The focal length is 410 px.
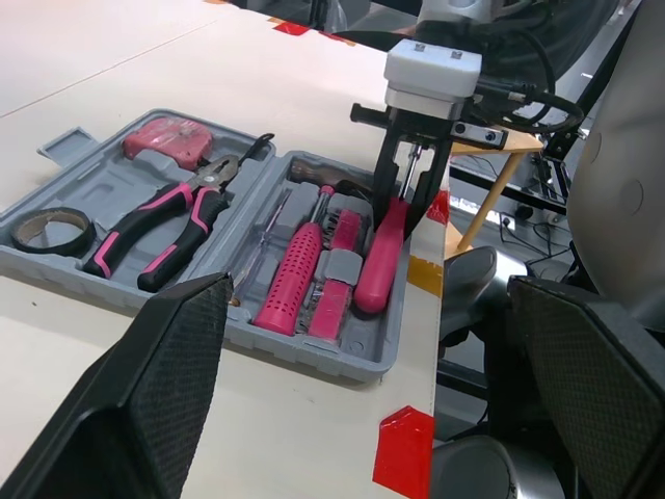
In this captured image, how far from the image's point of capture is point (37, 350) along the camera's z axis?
0.204m

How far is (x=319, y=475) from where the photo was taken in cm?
19.5

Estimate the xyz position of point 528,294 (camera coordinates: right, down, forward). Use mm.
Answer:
(44, 10, 94)

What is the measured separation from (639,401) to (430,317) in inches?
9.14

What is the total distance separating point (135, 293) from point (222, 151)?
181 millimetres

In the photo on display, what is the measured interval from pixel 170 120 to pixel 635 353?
377 mm

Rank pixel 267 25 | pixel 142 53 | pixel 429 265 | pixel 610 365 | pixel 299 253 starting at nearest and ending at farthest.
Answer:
1. pixel 610 365
2. pixel 299 253
3. pixel 429 265
4. pixel 142 53
5. pixel 267 25

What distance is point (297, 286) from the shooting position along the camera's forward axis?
255 mm

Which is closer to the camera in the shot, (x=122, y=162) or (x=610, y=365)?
(x=610, y=365)

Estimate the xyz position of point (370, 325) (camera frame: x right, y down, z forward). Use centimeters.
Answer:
(2.2, 4.8, 25.9)

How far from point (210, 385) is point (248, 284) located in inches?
6.87

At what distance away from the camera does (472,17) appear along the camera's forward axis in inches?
10.41

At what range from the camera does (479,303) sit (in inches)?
16.45

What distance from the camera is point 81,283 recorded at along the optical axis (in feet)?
0.746

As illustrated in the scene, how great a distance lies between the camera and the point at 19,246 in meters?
0.237

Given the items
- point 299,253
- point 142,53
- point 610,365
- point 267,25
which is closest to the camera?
point 610,365

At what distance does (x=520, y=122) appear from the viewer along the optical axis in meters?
0.292

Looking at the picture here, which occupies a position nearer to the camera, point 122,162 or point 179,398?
point 179,398

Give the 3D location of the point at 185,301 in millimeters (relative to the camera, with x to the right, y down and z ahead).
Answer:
(-28, 10, 76)

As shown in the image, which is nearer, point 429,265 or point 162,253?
point 162,253

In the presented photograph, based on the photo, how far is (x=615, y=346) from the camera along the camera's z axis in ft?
0.220

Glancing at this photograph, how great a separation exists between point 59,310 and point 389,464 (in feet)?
0.639
